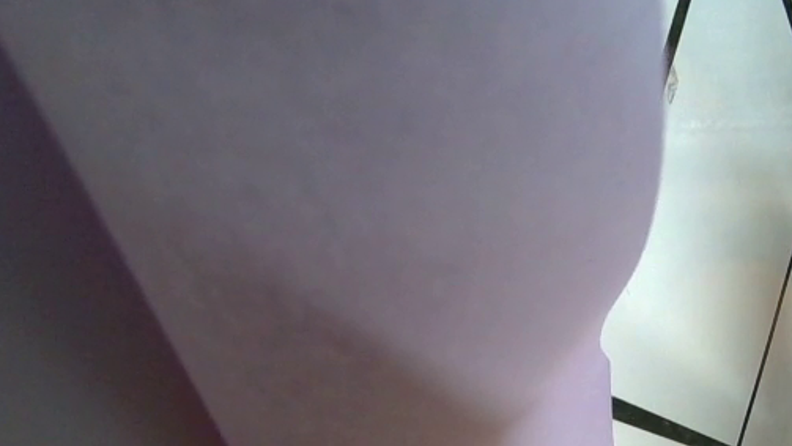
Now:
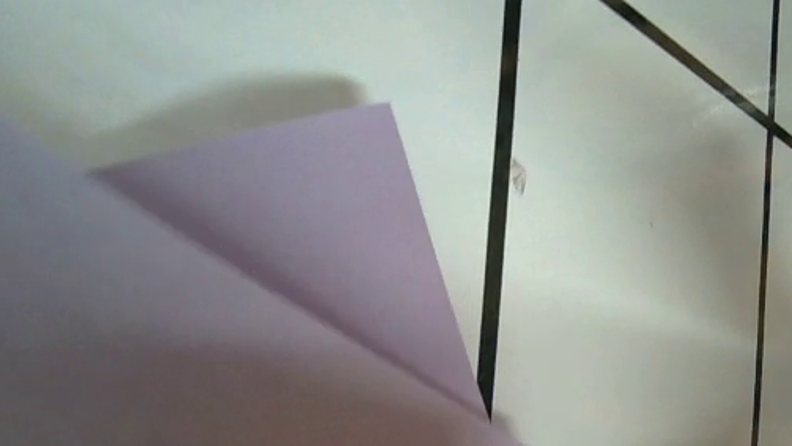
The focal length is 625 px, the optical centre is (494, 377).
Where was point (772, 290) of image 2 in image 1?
[788, 288]
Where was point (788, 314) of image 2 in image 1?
[791, 315]
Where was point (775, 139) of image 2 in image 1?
out of view
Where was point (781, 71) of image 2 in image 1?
out of view
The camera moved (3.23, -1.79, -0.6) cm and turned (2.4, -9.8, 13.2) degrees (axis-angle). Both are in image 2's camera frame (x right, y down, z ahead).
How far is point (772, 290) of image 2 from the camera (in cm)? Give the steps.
In image 1: (788, 288)
Lens distortion: small
Corrected for the turn = (788, 288) rotated by (-2.4, 9.8, -13.2) degrees = (898, 223)
Disparity in x = 898 - 772 = 126 px
Pixels from centre = 898 - 494 = 404 px
Depth = (focal length * move right - pixels from centre * move ahead) / disparity = (625 * 3.23 - 404 * (-0.6)) / 126 = (2018.75 - (-242.4)) / 126 = 2261.15 / 126 = 17.9 cm
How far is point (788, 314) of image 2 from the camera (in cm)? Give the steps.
In image 1: (791, 315)
Lens distortion: small
Corrected for the turn = (791, 315) rotated by (-2.4, 9.8, -13.2) degrees = (910, 251)
Disparity in x = 910 - 788 = 122 px
Pixels from centre = 910 - 494 = 416 px
Depth = (focal length * move right - pixels from centre * move ahead) / disparity = (625 * 3.23 - 416 * (-0.6)) / 122 = (2018.75 - (-249.6)) / 122 = 2268.35 / 122 = 18.6 cm
